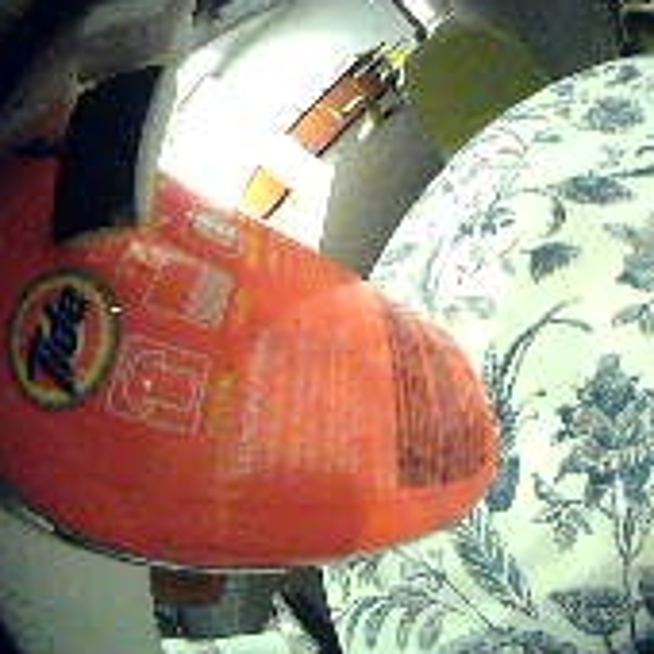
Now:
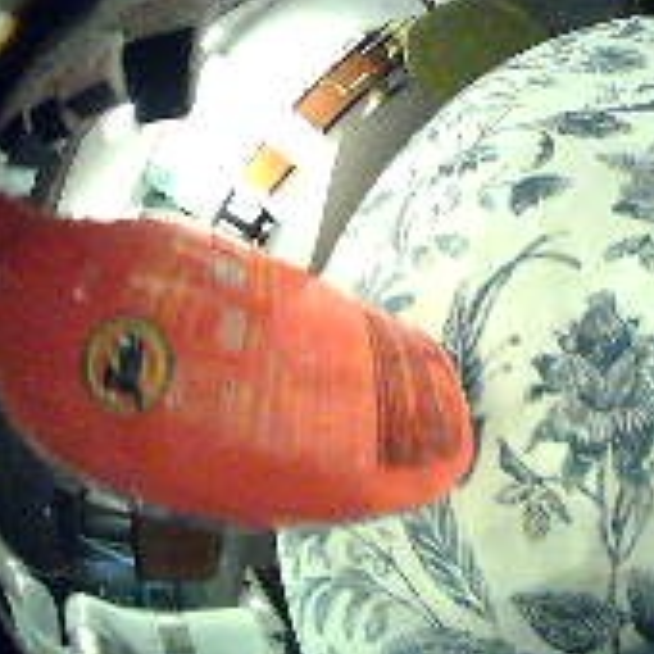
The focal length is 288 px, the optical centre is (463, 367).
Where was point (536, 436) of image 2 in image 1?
[562, 470]
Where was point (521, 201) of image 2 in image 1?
[538, 268]
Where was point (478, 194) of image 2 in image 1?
[500, 258]
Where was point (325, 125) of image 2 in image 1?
[319, 148]
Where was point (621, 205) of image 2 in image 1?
[624, 276]
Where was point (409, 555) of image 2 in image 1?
[459, 570]
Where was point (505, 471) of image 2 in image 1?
[540, 497]
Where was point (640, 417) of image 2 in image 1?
[641, 452]
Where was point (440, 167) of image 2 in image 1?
[460, 225]
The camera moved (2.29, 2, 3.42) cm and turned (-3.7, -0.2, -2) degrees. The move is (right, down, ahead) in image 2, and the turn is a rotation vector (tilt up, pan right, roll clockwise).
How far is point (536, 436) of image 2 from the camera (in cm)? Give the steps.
Same point in image 1: (562, 470)
Lens distortion: too large to triangulate
Estimated depth ≈ 12.3 cm
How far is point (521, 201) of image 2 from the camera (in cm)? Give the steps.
Same point in image 1: (538, 268)
Lens distortion: too large to triangulate
Estimated depth ≈ 16.2 cm
